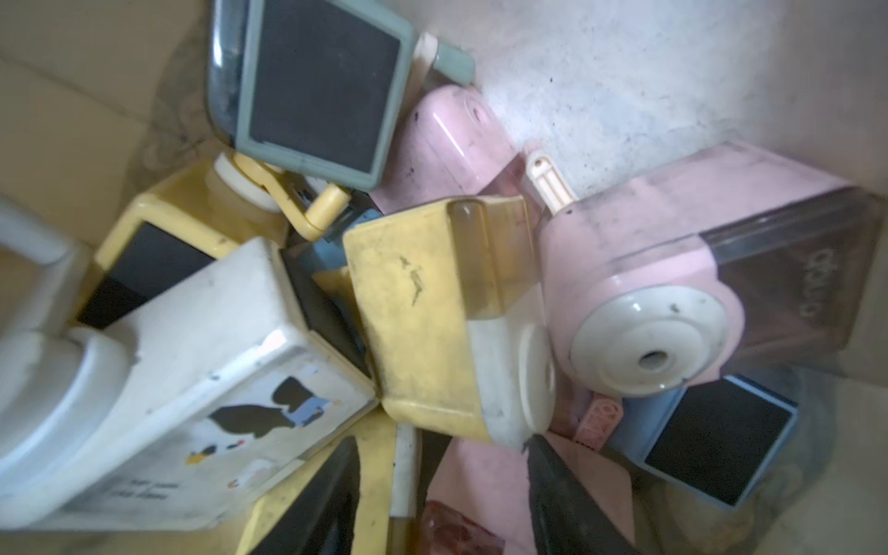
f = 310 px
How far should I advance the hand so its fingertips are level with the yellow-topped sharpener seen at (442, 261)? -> 1.0 in
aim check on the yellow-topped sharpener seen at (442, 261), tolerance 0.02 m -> no
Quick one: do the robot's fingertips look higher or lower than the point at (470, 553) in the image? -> higher
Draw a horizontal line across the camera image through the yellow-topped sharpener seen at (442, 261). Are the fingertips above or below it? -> below
